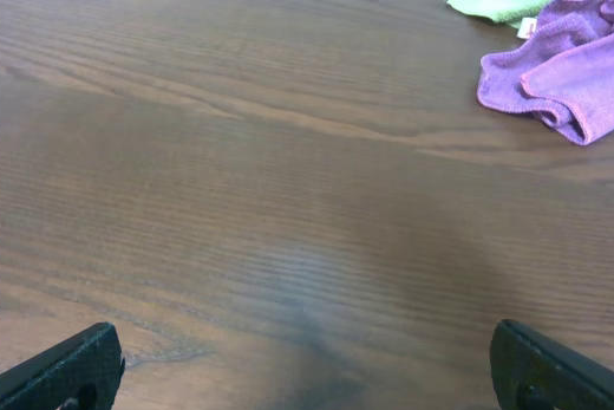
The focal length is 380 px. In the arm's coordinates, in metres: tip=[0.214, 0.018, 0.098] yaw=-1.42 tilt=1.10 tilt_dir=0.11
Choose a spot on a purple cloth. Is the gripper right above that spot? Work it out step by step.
Purple cloth: pixel (593, 71)
Going straight down, the gripper lands: below the picture
Error right in the picture ≈ 0.272 m
Error up in the picture ≈ 0.285 m
Picture right, in the arm's axes = (cos(yaw), sin(yaw)) = (cos(-1.42), sin(-1.42)) = (0.150, -0.989)
Picture up, in the arm's axes = (-sin(yaw), cos(yaw)) = (0.989, 0.150)
Move = error right * picture right + error up * picture up = 0.272 * (0.150, -0.989) + 0.285 * (0.989, 0.150) = (0.323, -0.226) m
Target = tip + move = (0.214, 0.018) + (0.323, -0.226) = (0.537, -0.208) m
Length of the move = sqrt(0.323^2 + (-0.226)^2) = 0.394 m
Lined up (within 0.02 m)? 0.394 >= 0.02, so no
